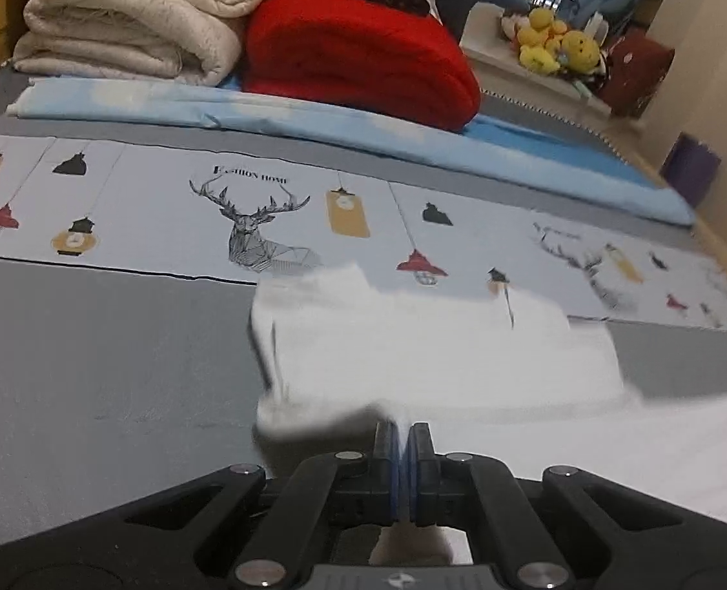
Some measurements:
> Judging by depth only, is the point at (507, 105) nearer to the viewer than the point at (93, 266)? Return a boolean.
False
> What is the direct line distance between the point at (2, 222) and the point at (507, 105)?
~1.565 m
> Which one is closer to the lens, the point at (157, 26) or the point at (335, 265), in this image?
The point at (335, 265)
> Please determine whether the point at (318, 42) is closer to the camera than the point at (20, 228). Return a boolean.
False
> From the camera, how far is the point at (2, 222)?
~0.521 m
